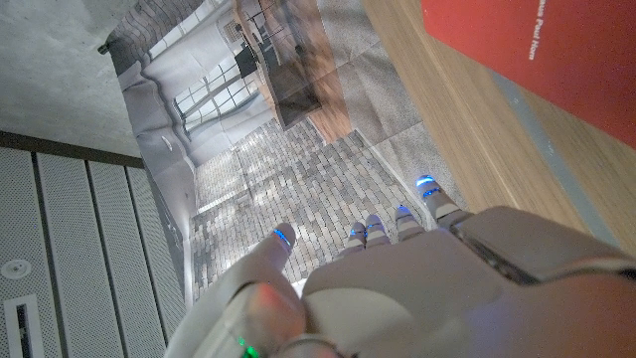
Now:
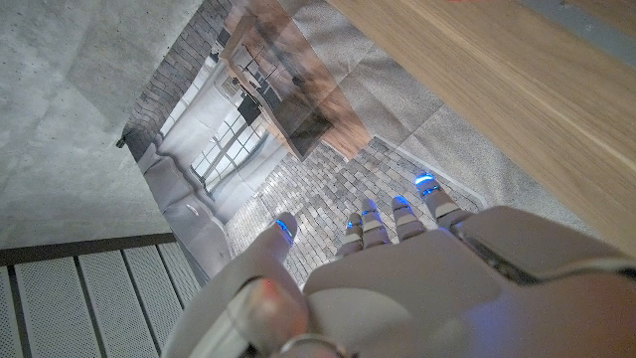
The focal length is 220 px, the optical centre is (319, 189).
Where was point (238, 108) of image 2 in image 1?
[235, 57]
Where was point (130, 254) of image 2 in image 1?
[95, 168]
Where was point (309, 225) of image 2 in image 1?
[276, 192]
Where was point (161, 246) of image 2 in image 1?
[129, 169]
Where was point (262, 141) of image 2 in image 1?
[251, 99]
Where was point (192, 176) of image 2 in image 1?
[173, 109]
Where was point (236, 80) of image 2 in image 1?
[239, 26]
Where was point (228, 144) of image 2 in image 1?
[216, 90]
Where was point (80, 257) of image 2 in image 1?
[39, 155]
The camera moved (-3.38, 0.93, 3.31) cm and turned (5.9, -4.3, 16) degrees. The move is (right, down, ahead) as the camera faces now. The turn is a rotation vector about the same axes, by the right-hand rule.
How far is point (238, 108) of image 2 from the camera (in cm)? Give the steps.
Match in image 1: (235, 57)
Lens distortion: small, but non-square pixels can throw off triangulation
Depth ~ 69.4 cm
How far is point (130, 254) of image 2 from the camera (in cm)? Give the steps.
Match in image 1: (95, 168)
Lens distortion: small
With the camera's turn undone = (95, 168) rotated by (-5.9, 4.3, -16) degrees = (130, 248)
Parallax in y = 248 - 254 = -6 px, too small to triangulate
Depth ~ 134.9 cm
